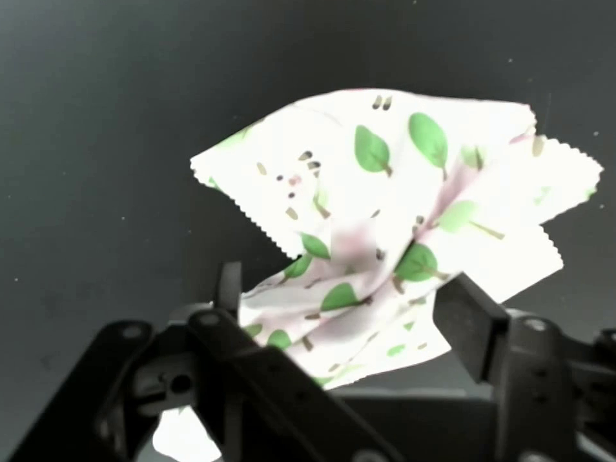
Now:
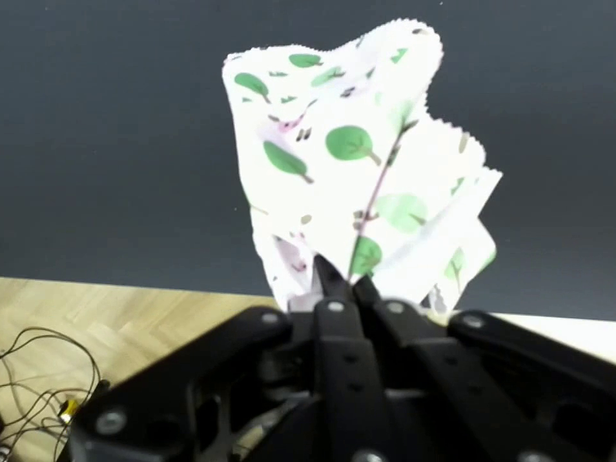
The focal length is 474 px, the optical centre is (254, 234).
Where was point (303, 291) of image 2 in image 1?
moved
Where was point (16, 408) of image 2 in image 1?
out of view
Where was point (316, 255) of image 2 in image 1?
moved
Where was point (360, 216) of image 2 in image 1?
moved
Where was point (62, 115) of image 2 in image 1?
out of view
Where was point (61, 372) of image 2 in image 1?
out of view
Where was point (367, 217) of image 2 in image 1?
moved
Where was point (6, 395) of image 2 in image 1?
out of view
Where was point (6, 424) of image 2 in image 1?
out of view
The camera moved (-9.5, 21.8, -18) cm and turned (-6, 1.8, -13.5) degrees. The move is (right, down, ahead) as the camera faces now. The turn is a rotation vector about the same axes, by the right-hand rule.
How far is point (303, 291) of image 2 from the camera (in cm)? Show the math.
In image 1: it moved, so can't triangulate
Depth ≈ 17.3 cm
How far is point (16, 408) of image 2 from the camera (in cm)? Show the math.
In image 1: out of view, so can't triangulate
Depth ≈ 215.0 cm
